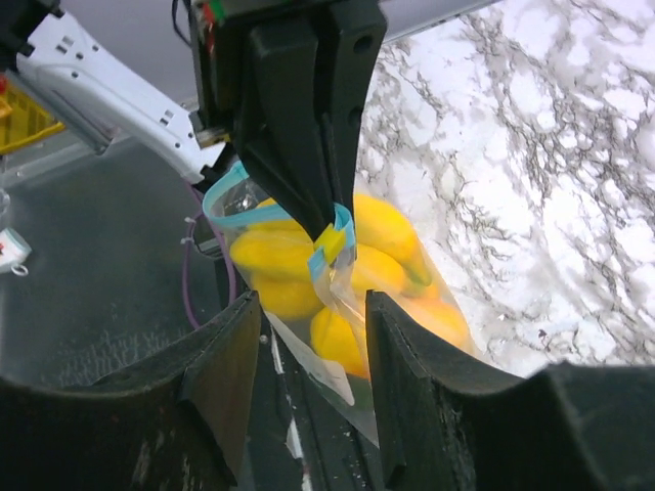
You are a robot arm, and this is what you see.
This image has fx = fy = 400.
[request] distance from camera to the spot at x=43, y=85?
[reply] 38.6 centimeters
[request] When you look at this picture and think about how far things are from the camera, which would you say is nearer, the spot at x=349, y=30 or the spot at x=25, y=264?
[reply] The spot at x=349, y=30
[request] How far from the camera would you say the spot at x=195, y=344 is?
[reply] 9.4 centimeters
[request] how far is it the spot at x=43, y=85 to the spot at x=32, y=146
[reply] 48.6 centimeters
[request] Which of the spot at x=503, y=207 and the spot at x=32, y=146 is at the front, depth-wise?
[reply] The spot at x=503, y=207
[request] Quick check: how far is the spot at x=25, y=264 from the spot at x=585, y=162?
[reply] 86.6 centimeters
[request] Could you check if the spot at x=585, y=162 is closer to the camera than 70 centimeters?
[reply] Yes
